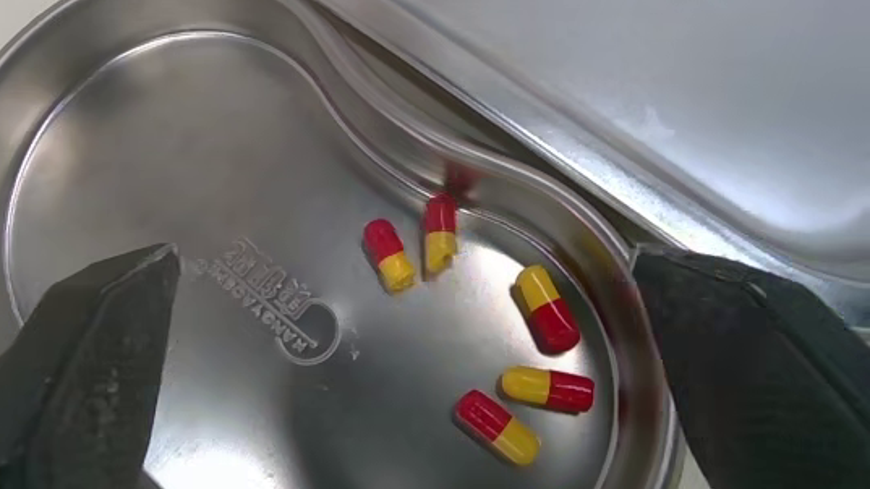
1. What's the range from the camera to the red-yellow capsules? I need it in cm. Round it. Write numbers in words.
Fourteen centimetres
2. How much does the red-yellow capsules measure along its longest side? I need it in cm. Round it. Write numbers in words.
Two centimetres
